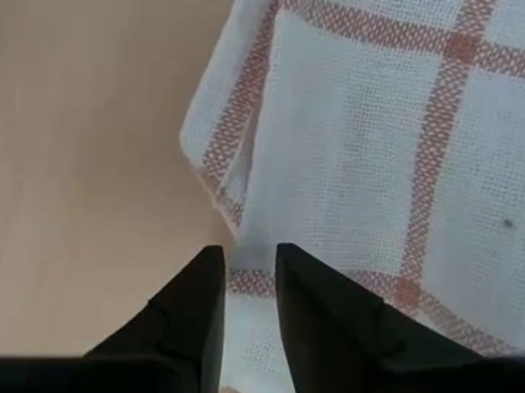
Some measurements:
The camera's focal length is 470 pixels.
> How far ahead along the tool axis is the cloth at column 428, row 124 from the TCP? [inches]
About 0.7 in.
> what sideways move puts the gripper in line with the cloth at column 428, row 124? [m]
Close to 0.043 m right.
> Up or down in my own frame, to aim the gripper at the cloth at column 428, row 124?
Go up.
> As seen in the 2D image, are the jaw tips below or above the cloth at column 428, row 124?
The jaw tips appear below the cloth at column 428, row 124 in the 2D image.
